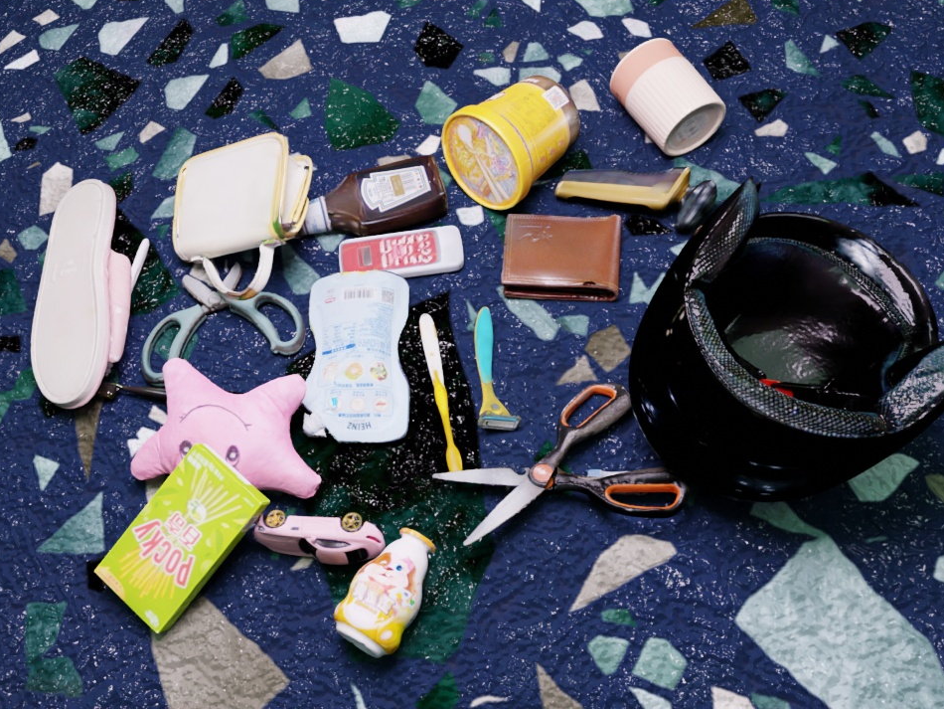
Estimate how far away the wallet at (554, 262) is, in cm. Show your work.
Opposite edges: (502, 256), (620, 256)
True span parallel to the image plane ≈ 12.4 cm
Apparent span = 620 - 502 = 118 px
Focal length ≈ 910 px
Depth = focal length * true span / apparent span = 910 * 12.4 / 118 = 95.6 cm
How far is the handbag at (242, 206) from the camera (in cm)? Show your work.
Opposite edges: (244, 139), (243, 300)
True span parallel to the image plane ≈ 17.6 cm
Apparent span = sqrt((244 - 243)^2 + (300 - 139)^2) = 161 px
Depth = focal length * true span / apparent span = 910 * 17.6 / 161 = 99.5 cm
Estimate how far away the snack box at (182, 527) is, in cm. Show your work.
Opposite edges: (235, 469), (126, 604)
True span parallel to the image plane ≈ 15.8 cm
Apparent span = sqrt((235 - 126)^2 + (604 - 469)^2) = 174 px
Depth = focal length * true span / apparent span = 910 * 15.8 / 174 = 82.6 cm
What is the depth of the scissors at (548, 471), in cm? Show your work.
Opposite edges: (450, 481), (619, 385)
True span parallel to the image plane ≈ 17.8 cm
Apparent span = sqrt((619 - 450)^2 + (481 - 385)^2) = 194 px
Depth = focal length * true span / apparent span = 910 * 17.8 / 194 = 83.5 cm
